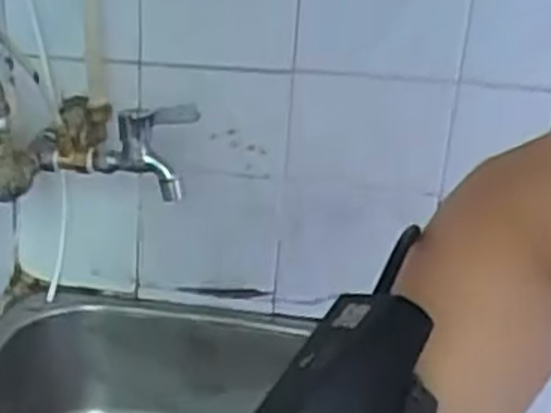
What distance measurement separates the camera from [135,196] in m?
0.878

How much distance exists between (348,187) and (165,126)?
24.7 cm

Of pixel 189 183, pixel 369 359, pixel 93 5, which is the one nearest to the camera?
pixel 369 359

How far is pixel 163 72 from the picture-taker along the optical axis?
33.93 inches

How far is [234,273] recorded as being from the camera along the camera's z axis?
932mm

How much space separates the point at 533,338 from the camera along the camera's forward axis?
323 millimetres

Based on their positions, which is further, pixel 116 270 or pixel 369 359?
pixel 116 270

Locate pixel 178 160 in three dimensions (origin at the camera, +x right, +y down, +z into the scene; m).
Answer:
(-0.094, -0.044, 0.869)

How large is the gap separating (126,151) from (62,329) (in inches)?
10.24

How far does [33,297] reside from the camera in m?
0.915

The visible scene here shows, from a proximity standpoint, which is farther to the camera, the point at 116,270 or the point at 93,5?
the point at 116,270

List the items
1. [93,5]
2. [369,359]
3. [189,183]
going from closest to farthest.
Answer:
[369,359]
[93,5]
[189,183]

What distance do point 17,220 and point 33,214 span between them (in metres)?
0.023

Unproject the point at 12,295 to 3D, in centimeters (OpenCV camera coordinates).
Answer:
(-27.8, 9.4, 92.8)

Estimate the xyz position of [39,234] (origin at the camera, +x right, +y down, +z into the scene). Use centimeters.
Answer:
(-23.8, 2.7, 89.1)

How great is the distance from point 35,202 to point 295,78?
0.276 meters

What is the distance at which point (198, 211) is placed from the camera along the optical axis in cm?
90.0

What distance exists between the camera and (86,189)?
85.1 cm

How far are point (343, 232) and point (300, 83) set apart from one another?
16.0 cm

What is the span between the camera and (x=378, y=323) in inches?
11.23

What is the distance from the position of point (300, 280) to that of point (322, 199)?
0.088 meters

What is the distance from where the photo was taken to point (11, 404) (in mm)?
911
